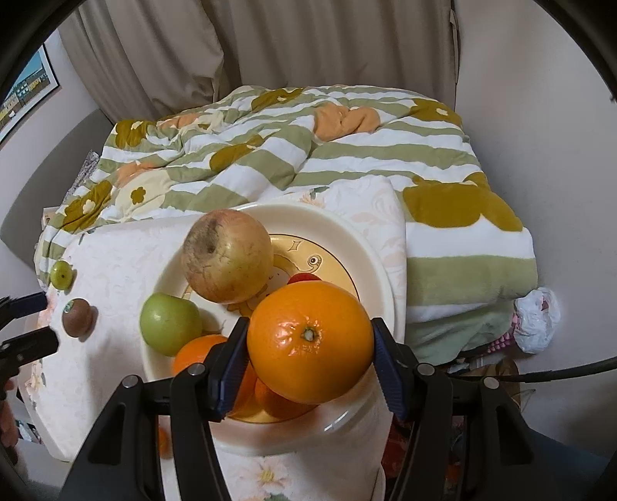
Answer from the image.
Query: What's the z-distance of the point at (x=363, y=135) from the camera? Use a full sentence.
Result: The estimated depth of the point at (x=363, y=135) from the camera is 0.632 meters.
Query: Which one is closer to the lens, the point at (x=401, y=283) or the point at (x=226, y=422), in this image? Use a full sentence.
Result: The point at (x=401, y=283) and the point at (x=226, y=422) differ in depth, and the closer of them is the point at (x=226, y=422).
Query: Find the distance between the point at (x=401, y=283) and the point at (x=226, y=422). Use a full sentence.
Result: The distance from the point at (x=401, y=283) to the point at (x=226, y=422) is 0.169 meters.
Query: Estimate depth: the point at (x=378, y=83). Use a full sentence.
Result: The distance between the camera and the point at (x=378, y=83) comes out to 0.968 meters.
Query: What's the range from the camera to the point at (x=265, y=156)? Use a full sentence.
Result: The camera is separated from the point at (x=265, y=156) by 0.537 meters.
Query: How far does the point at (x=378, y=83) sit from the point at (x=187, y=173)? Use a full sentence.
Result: The distance of the point at (x=187, y=173) from the point at (x=378, y=83) is about 1.018 meters.
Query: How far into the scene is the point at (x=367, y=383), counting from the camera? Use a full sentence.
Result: The point at (x=367, y=383) has a depth from the camera of 0.117 meters.
